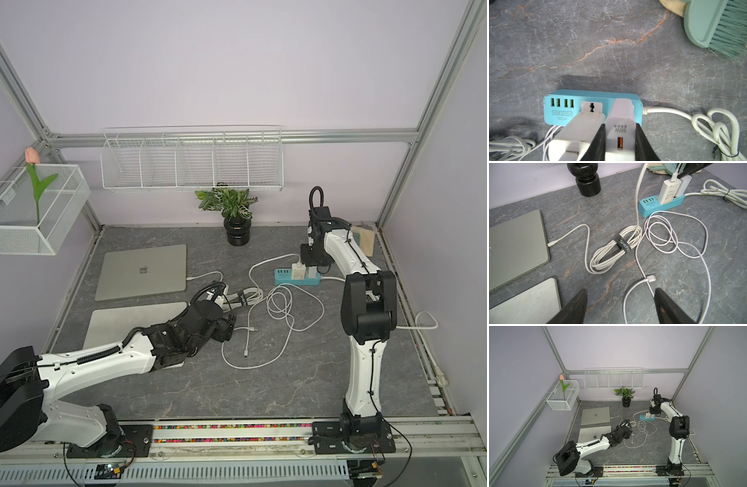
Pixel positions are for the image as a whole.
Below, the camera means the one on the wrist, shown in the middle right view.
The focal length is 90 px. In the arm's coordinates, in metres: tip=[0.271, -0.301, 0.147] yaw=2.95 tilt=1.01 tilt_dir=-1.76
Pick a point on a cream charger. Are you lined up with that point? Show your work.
Cream charger: at (669, 189)
Where the gripper would land, going straight down: (619, 296)
Error right in the image ≈ 0.142 m
Error up in the image ≈ 0.243 m
Image right, in the arm's axes = (cos(yaw), sin(yaw)) = (cos(2.95), sin(2.95)) = (-0.982, 0.190)
Image up, in the arm's axes = (-sin(yaw), cos(yaw)) = (-0.190, -0.982)
Move = error right × image right + error up × image up = 0.142 × (-0.982, 0.190) + 0.243 × (-0.190, -0.982) = (-0.186, -0.212) m
Target = tip + move = (0.271, -0.301) + (-0.186, -0.212) = (0.085, -0.513) m
Length of the move = √((-0.186)² + (-0.212)²) = 0.282 m
Lined up (within 0.02 m)? 0.282 ≥ 0.02, so no
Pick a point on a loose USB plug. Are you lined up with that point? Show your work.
Loose USB plug: at (652, 278)
Where the gripper would land, going straight down: (619, 296)
Error right in the image ≈ 0.080 m
Error up in the image ≈ 0.036 m
Image right, in the arm's axes = (cos(yaw), sin(yaw)) = (cos(2.95), sin(2.95)) = (-0.982, 0.190)
Image up, in the arm's axes = (-sin(yaw), cos(yaw)) = (-0.190, -0.982)
Move = error right × image right + error up × image up = 0.080 × (-0.982, 0.190) + 0.036 × (-0.190, -0.982) = (-0.085, -0.020) m
Target = tip + move = (0.271, -0.301) + (-0.085, -0.020) = (0.186, -0.321) m
Length of the move = √((-0.085)² + (-0.020)²) = 0.087 m
Lined up (within 0.02 m)? 0.087 ≥ 0.02, so no
